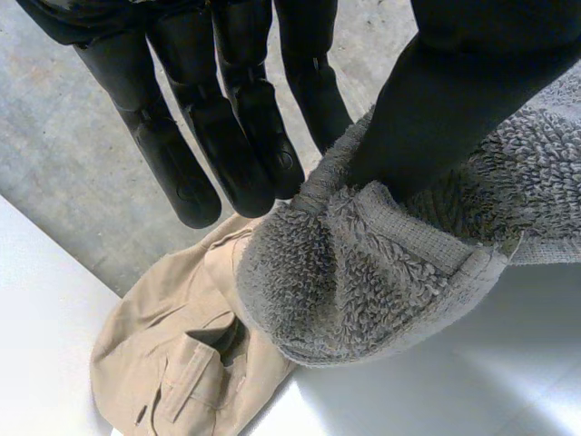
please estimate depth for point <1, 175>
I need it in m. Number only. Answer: 0.568
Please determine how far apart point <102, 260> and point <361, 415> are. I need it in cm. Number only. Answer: 57.0
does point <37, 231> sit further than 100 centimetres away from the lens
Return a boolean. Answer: false
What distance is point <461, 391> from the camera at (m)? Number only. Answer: 0.189
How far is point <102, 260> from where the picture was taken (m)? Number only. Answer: 0.636
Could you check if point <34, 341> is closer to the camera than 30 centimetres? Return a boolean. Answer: false
